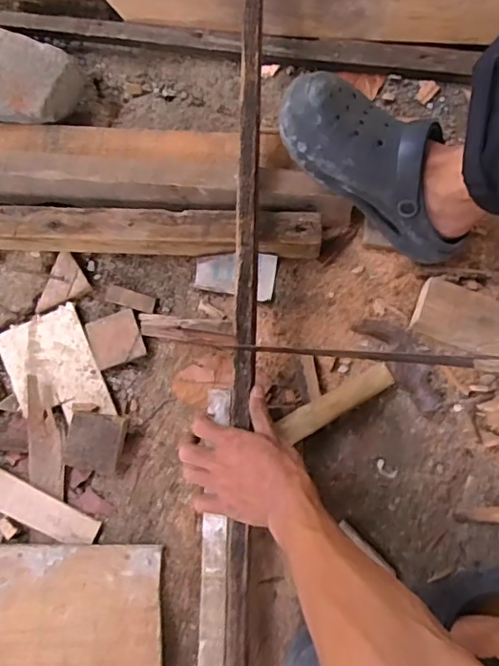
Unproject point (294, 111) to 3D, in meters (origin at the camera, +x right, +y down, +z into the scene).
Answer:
(0.047, -0.231, 0.560)

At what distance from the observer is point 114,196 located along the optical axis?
0.666 meters

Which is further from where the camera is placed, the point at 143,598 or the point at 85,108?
the point at 85,108

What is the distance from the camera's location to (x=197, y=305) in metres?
0.700

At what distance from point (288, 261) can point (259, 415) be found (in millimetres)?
214

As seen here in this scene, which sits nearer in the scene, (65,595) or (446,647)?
(446,647)

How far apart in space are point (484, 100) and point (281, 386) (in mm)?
376

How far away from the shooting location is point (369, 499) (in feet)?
2.140

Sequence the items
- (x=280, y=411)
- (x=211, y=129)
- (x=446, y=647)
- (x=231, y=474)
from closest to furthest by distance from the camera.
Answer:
(x=446, y=647), (x=231, y=474), (x=280, y=411), (x=211, y=129)

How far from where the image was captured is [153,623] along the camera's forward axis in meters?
0.634

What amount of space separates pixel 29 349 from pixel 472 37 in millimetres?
695

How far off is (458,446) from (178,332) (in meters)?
0.357

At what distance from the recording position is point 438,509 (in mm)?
642

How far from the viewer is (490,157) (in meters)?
0.508

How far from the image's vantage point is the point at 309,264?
2.273ft

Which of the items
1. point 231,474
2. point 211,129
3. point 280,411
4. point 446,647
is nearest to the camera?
point 446,647

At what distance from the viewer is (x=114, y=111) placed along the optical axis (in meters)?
0.749

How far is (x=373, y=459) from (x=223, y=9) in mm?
613

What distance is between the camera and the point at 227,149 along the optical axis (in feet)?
2.244

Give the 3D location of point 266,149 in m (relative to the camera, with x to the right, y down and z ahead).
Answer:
(0.022, -0.232, 0.683)

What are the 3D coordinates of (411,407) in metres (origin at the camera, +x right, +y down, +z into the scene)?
(0.191, 0.086, 0.660)

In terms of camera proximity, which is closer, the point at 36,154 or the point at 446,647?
the point at 446,647

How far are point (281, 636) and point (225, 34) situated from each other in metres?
0.723
